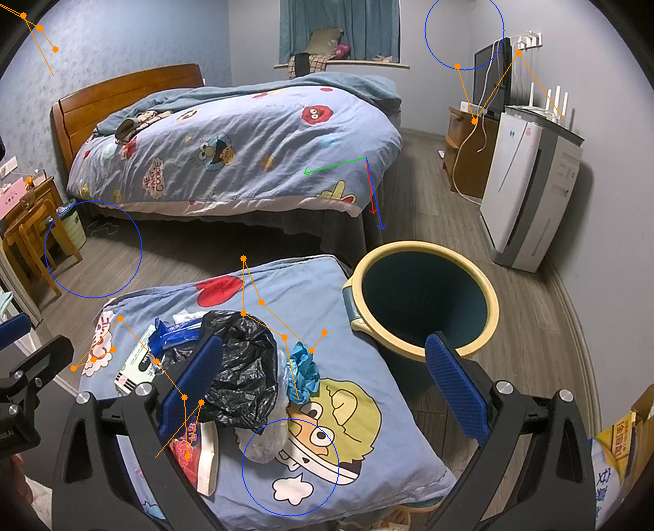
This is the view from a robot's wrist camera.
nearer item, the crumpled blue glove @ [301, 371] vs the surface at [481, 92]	The crumpled blue glove @ [301, 371].
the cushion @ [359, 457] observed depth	22.6 cm.
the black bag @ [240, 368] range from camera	24.7 cm.
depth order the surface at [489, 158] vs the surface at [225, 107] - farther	The surface at [489, 158].
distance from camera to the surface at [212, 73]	219.4 cm.
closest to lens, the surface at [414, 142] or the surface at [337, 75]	The surface at [337, 75].
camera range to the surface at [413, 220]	104.9 cm.
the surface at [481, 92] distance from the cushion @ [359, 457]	196.3 cm.
